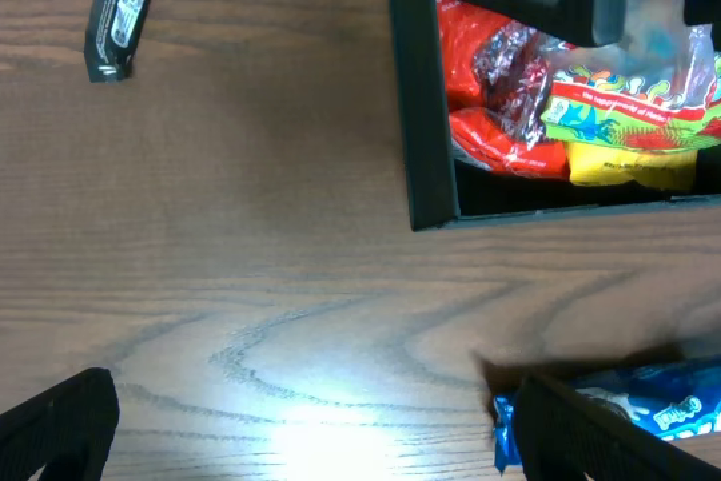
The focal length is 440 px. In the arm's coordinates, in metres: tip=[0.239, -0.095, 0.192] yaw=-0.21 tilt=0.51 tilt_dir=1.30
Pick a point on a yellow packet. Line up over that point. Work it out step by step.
Yellow packet: at (604, 166)
Spot straight below the gripper: (299, 307)
Error right in the picture: about 0.179 m
Error up in the picture: about 0.089 m
Picture right, in the arm's axes = (cos(yaw), sin(yaw)) = (cos(-0.21), sin(-0.21)) = (0.978, -0.208)
Picture up, in the arm's axes = (-sin(yaw), cos(yaw)) = (0.208, 0.978)
Move = error right * picture right + error up * picture up = 0.179 * (0.978, -0.208) + 0.089 * (0.208, 0.978) = (0.194, 0.050) m
Goal = tip + move = (0.239, -0.095) + (0.194, 0.050) = (0.433, -0.045) m
Distance to move = sqrt(0.194^2 + 0.050^2) = 0.200 m
Lined up before moving (within 0.02 m)? 0.200 >= 0.02, so no
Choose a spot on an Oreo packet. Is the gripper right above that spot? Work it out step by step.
Oreo packet: at (104, 64)
Spot straight below the gripper: (299, 307)
Error right in the picture: about -0.131 m
Error up in the picture: about 0.159 m
Picture right, in the arm's axes = (cos(yaw), sin(yaw)) = (cos(-0.21), sin(-0.21)) = (0.978, -0.208)
Picture up, in the arm's axes = (-sin(yaw), cos(yaw)) = (0.208, 0.978)
Move = error right * picture right + error up * picture up = -0.131 * (0.978, -0.208) + 0.159 * (0.208, 0.978) = (-0.095, 0.183) m
Goal = tip + move = (0.239, -0.095) + (-0.095, 0.183) = (0.144, 0.088) m
Distance to move = sqrt((-0.095)^2 + 0.183^2) = 0.206 m
Lined up (within 0.02 m)? 0.206 >= 0.02, so no
